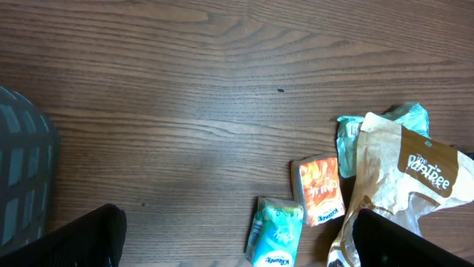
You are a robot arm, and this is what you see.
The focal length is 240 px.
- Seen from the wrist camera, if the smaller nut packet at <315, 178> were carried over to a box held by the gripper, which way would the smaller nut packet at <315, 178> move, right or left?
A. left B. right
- A. left
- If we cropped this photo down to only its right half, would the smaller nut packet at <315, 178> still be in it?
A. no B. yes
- B. yes
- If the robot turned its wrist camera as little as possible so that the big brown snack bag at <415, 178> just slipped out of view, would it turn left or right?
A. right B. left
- B. left
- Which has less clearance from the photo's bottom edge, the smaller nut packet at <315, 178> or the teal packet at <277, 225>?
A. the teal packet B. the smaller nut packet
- A. the teal packet
